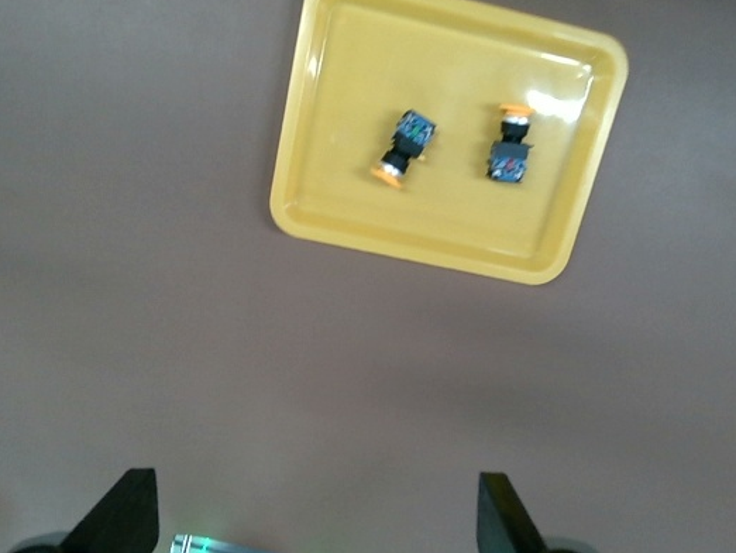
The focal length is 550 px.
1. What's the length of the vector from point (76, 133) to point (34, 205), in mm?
about 95mm
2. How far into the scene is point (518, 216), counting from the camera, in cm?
about 62.3cm
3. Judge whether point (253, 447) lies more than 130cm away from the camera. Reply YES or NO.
NO
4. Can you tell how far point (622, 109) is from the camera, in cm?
about 59.6cm
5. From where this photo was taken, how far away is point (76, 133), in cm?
about 57.6cm
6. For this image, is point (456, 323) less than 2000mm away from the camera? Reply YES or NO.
YES
